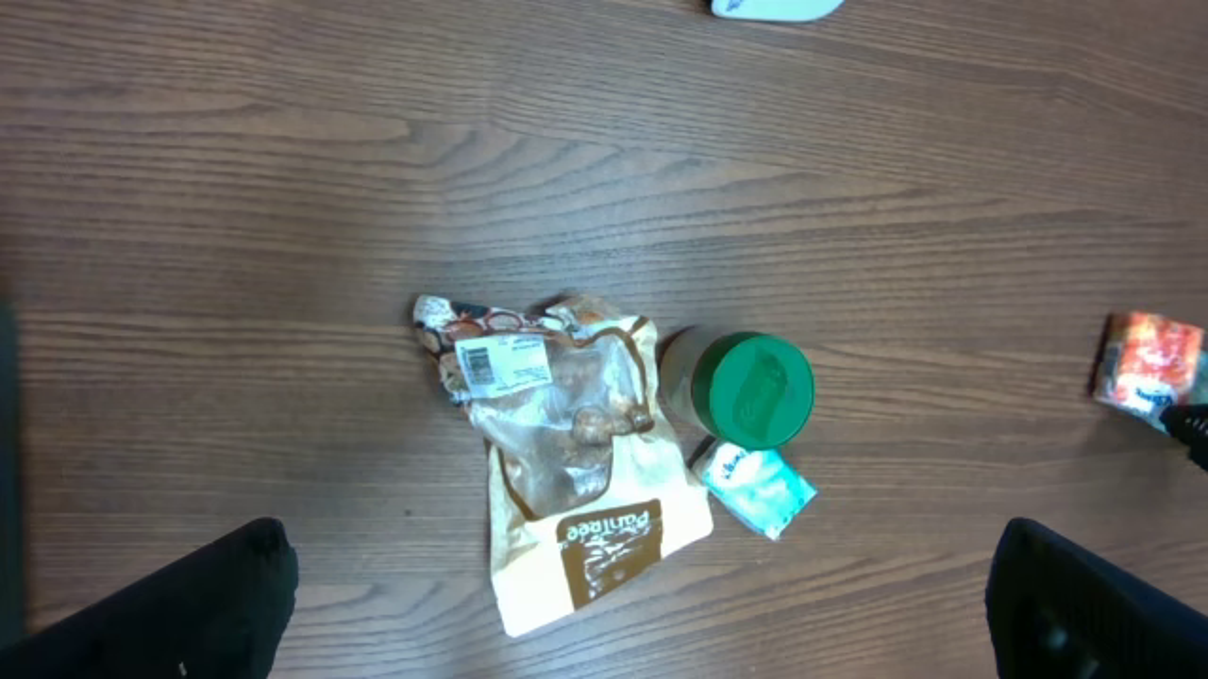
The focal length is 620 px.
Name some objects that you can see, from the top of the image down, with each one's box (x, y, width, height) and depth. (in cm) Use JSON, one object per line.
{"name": "clear plastic snack bag", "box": [413, 296, 299, 340], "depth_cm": 36.6}
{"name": "small red packet", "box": [1093, 311, 111, 111], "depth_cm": 48.3}
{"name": "jar with green lid", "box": [661, 326, 153, 125], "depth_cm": 34.2}
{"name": "white blue plastic object", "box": [693, 441, 124, 100], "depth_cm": 40.8}

